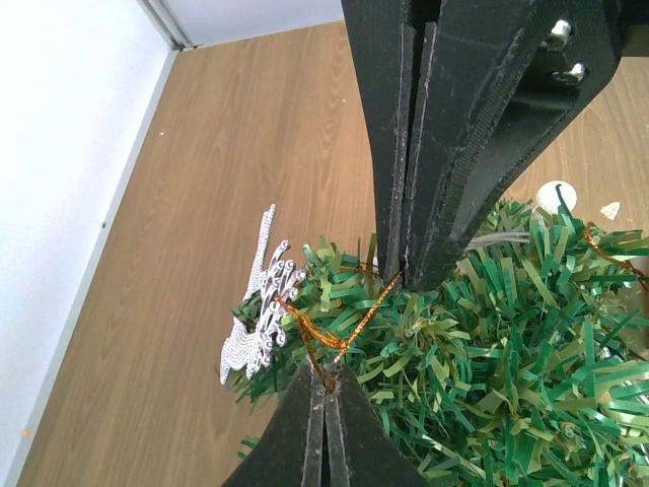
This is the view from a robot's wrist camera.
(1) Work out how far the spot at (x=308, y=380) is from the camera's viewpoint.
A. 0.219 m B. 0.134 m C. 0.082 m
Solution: C. 0.082 m
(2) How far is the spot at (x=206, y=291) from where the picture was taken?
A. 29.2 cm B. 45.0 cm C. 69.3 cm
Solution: B. 45.0 cm
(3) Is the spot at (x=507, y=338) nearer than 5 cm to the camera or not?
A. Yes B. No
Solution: B. No
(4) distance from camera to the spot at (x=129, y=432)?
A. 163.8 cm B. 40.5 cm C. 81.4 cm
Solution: B. 40.5 cm
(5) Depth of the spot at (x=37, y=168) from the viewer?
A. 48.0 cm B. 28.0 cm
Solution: A. 48.0 cm
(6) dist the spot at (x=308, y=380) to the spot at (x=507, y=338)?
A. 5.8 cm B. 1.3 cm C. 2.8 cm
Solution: A. 5.8 cm
